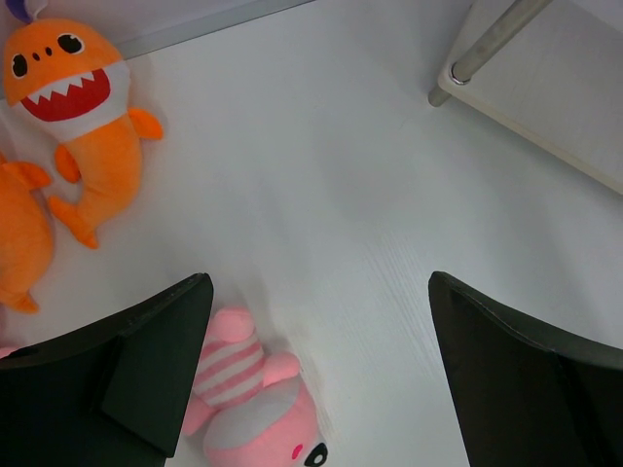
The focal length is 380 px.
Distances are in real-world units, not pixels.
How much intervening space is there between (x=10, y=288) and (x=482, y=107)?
0.566m

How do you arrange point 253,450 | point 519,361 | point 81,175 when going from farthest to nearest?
point 81,175, point 253,450, point 519,361

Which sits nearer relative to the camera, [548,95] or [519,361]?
[519,361]

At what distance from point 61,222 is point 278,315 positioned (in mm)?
266

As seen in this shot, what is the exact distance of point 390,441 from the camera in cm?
45.3

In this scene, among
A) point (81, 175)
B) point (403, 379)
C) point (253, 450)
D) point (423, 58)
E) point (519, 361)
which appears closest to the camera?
point (519, 361)

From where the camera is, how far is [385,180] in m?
0.492

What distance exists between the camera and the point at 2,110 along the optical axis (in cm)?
42.7

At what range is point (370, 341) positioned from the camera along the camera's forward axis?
46.3cm

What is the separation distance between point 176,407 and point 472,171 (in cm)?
49.3

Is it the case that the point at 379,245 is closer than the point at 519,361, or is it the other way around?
the point at 519,361

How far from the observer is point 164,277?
17.09 inches

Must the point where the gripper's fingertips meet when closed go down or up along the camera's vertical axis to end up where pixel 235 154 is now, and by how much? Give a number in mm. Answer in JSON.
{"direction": "up", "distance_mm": 117}

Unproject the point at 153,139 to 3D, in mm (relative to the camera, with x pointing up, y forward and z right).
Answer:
(112, 450, -194)

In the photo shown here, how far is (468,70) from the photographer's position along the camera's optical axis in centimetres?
43.2

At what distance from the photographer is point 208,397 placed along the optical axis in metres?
0.373

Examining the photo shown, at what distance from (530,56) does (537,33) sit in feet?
0.121

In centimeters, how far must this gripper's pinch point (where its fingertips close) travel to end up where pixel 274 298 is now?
31.1

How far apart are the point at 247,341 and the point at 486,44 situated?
390 millimetres

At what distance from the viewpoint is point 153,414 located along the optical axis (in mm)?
99

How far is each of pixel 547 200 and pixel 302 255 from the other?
35.4 cm

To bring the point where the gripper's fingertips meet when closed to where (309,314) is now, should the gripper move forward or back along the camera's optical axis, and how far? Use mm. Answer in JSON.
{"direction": "forward", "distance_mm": 306}

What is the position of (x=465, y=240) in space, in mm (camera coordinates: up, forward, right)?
(-9, 500, 197)

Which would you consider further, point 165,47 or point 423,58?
point 423,58

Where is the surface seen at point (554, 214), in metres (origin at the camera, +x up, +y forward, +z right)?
(0.027, 0.526, 0.332)

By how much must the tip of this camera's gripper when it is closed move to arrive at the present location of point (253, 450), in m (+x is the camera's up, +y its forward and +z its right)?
(-0.181, 0.199, -0.059)

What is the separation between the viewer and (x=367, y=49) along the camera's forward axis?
20.07 inches
